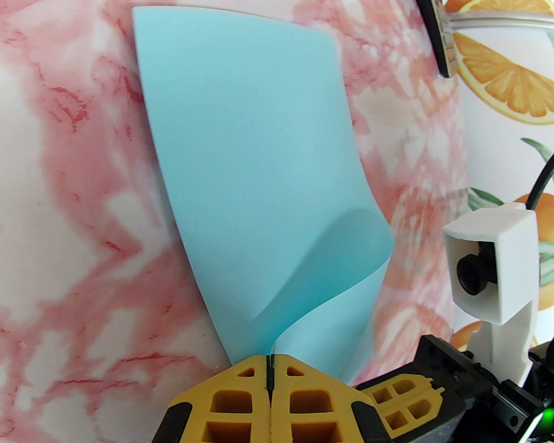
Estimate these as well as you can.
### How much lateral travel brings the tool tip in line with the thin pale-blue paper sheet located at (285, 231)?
right: 1.2 centimetres

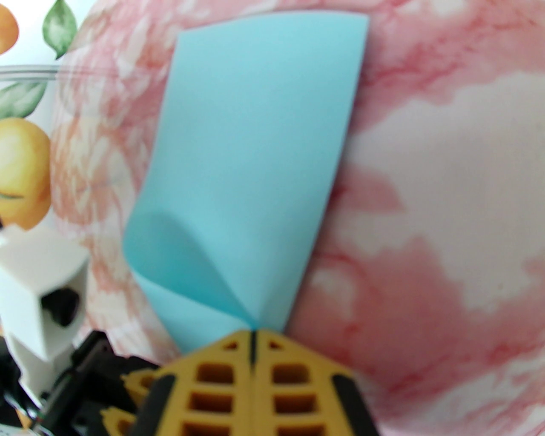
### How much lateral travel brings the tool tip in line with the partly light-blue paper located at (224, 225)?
left: 1.3 centimetres

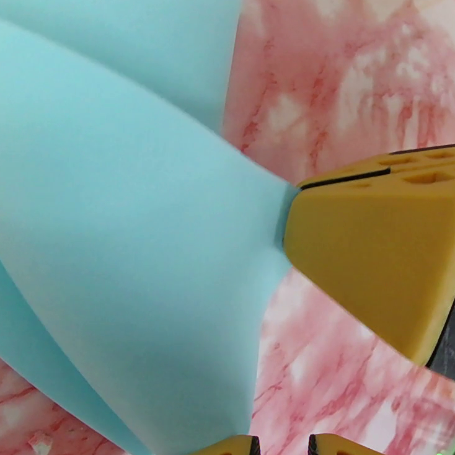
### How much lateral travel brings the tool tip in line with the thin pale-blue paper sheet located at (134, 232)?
left: 2.5 centimetres

